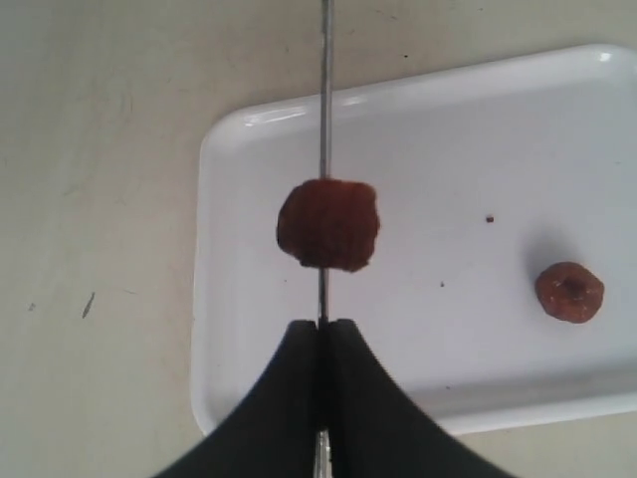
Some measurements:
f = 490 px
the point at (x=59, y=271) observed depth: 27.1 cm.
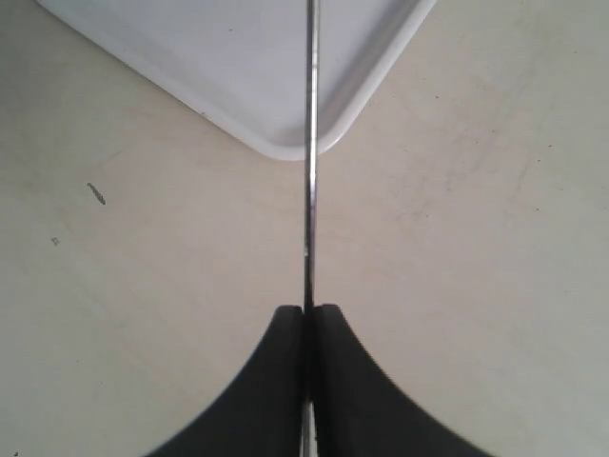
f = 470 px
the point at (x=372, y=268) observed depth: 22.3 cm.
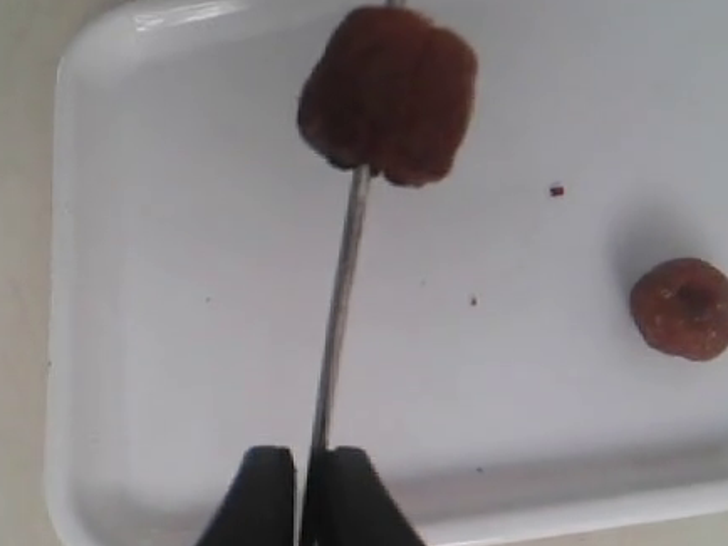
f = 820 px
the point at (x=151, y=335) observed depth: 23.3 cm.
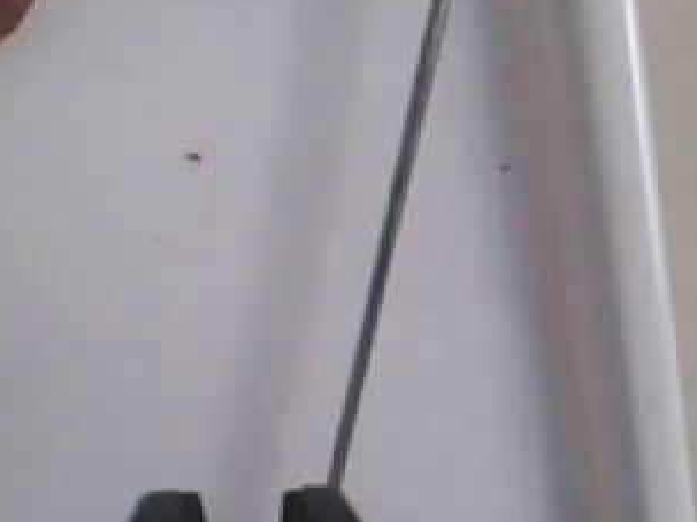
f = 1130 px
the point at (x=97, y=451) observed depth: 19.3 cm.
